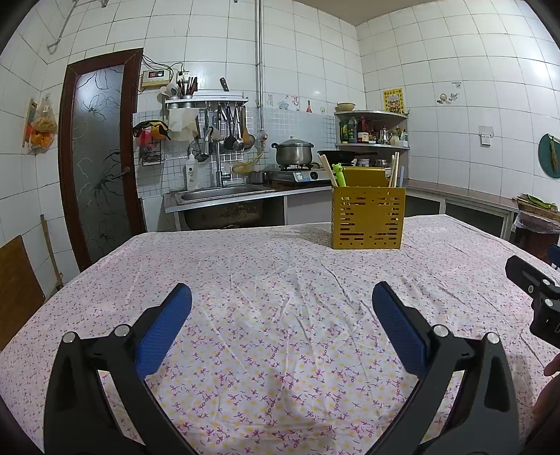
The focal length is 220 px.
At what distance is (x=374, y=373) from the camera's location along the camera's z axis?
6.26 inches

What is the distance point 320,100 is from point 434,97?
1.149m

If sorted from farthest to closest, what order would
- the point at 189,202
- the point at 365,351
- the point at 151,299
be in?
the point at 189,202 → the point at 151,299 → the point at 365,351

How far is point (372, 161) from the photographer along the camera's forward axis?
209.3 cm

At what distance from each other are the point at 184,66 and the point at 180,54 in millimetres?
114

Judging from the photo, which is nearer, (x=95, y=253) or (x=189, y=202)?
(x=189, y=202)

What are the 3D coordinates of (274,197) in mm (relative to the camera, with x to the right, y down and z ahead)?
(-31, -167, 1239)

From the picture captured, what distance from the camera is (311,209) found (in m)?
1.373

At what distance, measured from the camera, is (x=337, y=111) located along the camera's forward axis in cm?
193.4

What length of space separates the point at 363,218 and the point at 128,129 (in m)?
1.536

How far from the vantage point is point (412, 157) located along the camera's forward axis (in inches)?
71.85

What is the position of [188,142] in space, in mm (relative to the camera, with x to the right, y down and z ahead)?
(-641, -597, 1368)

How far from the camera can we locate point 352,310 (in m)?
0.256

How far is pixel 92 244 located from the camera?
117.0cm

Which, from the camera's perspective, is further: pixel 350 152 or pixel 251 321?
pixel 350 152

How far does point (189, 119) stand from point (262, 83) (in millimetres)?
695

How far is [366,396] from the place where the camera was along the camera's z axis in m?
0.136

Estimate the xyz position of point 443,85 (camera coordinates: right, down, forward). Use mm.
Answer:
(1504, -1292, 1262)

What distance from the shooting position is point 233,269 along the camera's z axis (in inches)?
14.78

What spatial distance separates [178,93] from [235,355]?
1546 millimetres

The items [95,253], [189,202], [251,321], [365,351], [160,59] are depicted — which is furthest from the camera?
[95,253]

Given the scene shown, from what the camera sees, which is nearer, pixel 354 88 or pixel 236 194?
pixel 236 194

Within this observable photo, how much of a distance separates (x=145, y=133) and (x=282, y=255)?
134.1 cm
